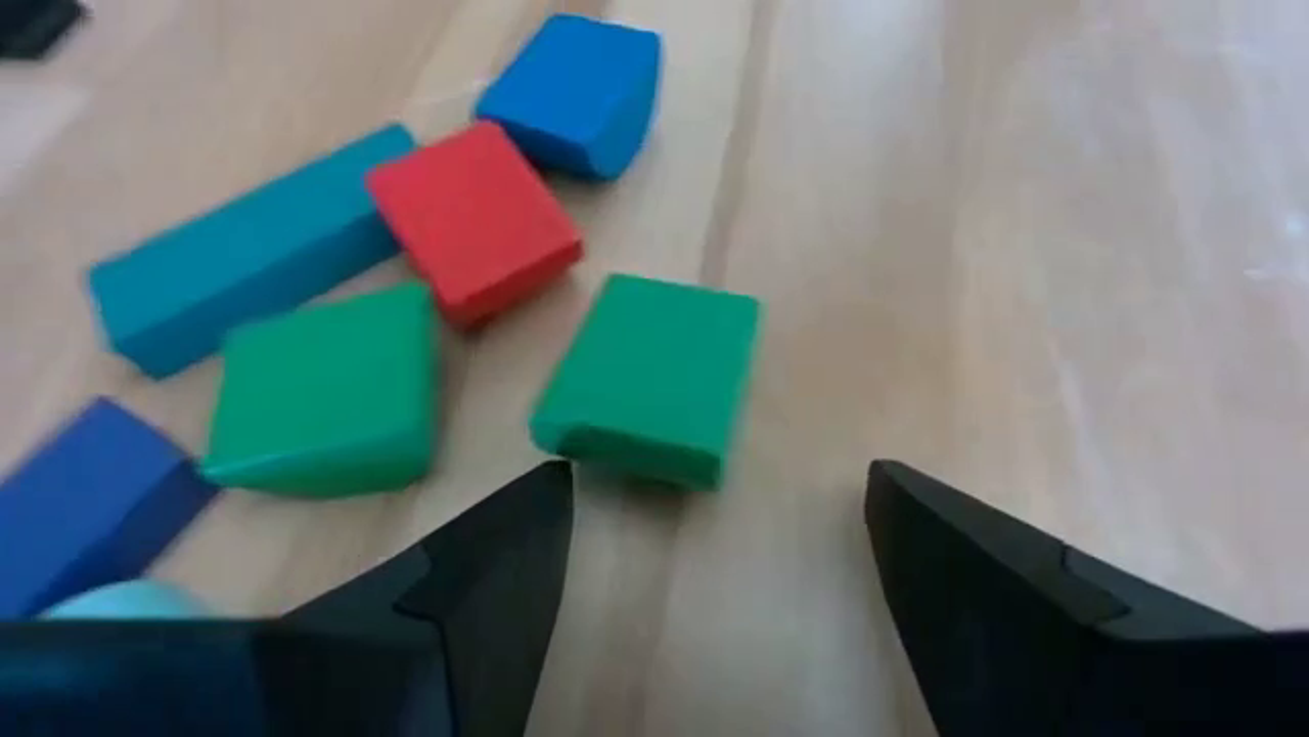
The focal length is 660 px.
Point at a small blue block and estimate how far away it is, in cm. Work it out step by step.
Location: (569, 99)
Opposite edges: (502, 75), (651, 112)
Span in the image = sqrt((651 - 502)**2 + (112 - 75)**2) = 154 px
True span ~ 3.5 cm
Distance from the camera = focal length * true span / span in the image = 660 * 3.5 / 154 = 15.0 cm
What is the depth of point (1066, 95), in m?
0.165
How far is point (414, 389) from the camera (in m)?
0.111
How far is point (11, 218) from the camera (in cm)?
16.5
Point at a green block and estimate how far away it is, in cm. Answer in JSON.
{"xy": [639, 408], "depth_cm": 10.5}
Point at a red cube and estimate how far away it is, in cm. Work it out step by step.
Location: (483, 228)
Opposite edges: (411, 258), (538, 179)
Span in the image = sqrt((538 - 411)**2 + (258 - 179)**2) = 150 px
True span ~ 2.9 cm
Distance from the camera = focal length * true span / span in the image = 660 * 2.9 / 150 = 12.8 cm
